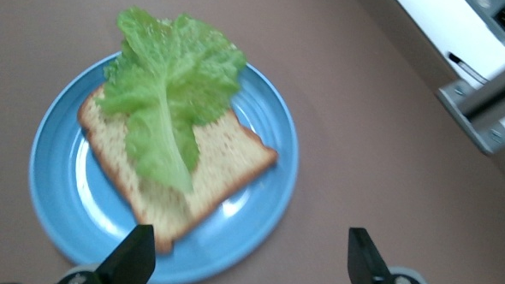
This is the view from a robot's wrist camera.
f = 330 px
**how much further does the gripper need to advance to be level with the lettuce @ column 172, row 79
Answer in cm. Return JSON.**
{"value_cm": 9.6}

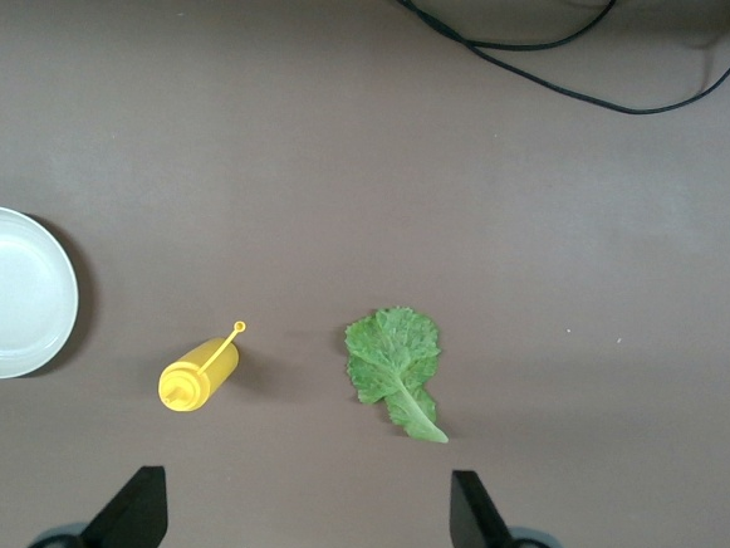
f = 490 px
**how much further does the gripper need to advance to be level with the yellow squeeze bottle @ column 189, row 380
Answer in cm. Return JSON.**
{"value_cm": 27.2}

